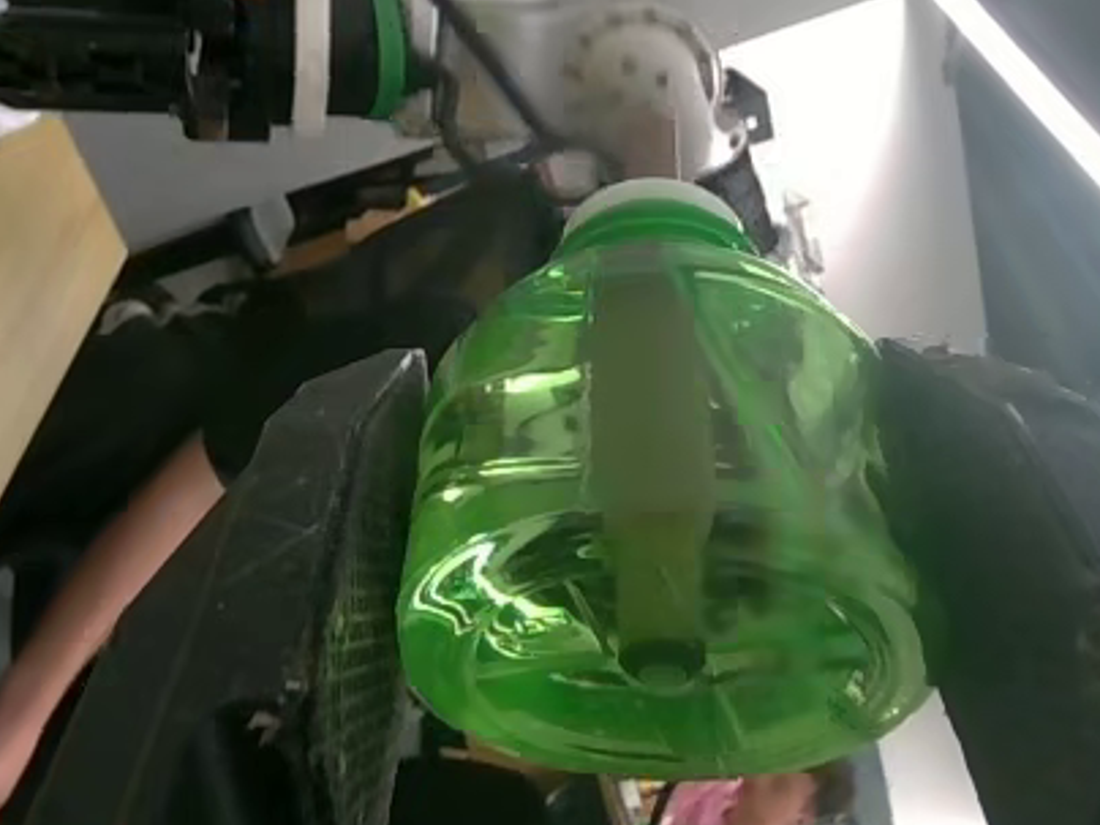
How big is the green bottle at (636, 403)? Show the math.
Physical span ~ 6.0 cm
Opposite edges: (615, 186), (674, 776)
Apparent span = sqrt((674 - 615)**2 + (776 - 186)**2) = 593 px
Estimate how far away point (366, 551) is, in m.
0.07
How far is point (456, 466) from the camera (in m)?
0.09
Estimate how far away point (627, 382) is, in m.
0.09
